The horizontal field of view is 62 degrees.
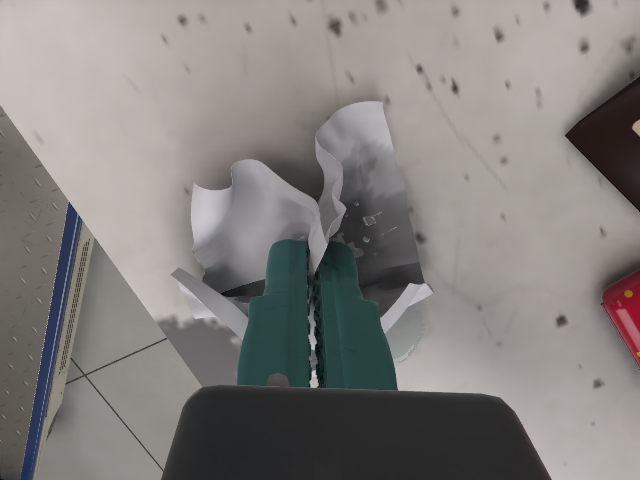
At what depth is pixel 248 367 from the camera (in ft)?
0.338

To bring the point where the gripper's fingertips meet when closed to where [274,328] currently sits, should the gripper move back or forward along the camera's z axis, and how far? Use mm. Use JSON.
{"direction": "back", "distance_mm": 53}

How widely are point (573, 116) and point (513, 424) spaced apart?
0.133 m

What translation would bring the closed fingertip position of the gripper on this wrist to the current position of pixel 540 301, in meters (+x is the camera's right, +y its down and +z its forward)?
(0.078, 0.013, 0.011)

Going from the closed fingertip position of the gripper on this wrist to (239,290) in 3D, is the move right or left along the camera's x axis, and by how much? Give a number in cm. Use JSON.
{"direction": "left", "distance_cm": 2.3}

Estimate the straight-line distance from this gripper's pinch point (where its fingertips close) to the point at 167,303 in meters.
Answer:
0.050

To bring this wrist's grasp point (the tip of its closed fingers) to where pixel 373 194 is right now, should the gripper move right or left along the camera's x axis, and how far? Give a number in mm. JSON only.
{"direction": "right", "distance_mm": 19}

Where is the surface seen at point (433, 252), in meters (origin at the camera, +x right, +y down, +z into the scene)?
(0.037, 0.004, 0.171)

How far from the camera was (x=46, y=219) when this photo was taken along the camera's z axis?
30.81 inches

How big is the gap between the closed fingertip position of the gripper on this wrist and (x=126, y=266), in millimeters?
59

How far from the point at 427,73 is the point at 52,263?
0.799 m

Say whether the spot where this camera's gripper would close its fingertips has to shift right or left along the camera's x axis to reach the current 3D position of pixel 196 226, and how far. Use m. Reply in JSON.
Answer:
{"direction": "left", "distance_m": 0.032}

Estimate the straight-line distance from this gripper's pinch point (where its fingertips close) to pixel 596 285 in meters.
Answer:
0.097

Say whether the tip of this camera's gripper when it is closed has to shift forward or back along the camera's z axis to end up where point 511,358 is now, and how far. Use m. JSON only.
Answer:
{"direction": "forward", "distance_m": 0.020}

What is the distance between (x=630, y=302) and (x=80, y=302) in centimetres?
95.4

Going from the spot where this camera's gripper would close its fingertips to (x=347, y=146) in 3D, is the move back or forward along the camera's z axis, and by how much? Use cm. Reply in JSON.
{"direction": "back", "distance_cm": 1.9}

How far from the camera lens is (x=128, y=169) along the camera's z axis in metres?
0.157

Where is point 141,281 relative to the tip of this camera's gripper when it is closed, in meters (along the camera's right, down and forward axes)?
(-0.055, 0.006, 0.003)

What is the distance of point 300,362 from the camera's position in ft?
0.349

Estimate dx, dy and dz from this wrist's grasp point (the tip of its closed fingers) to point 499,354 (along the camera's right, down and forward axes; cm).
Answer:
(6.7, 3.3, 1.9)
